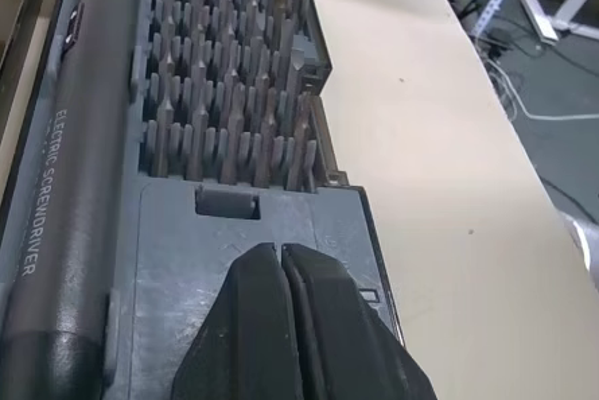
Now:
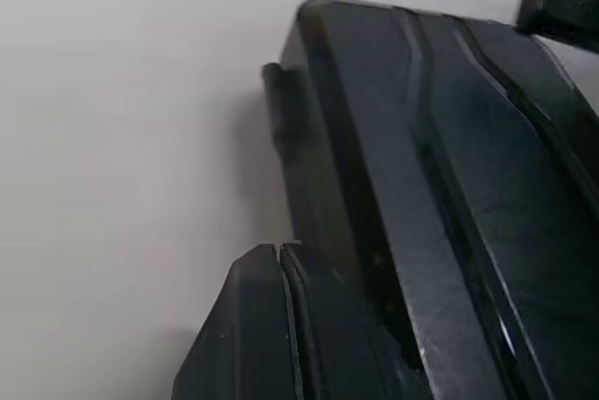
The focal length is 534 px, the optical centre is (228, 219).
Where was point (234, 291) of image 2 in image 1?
on the gripper
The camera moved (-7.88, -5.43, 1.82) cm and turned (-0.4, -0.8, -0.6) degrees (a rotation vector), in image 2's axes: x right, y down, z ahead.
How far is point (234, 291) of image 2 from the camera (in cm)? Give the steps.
In image 1: it moves with the camera, so can't triangulate
Depth by eye ≈ 7.4 cm
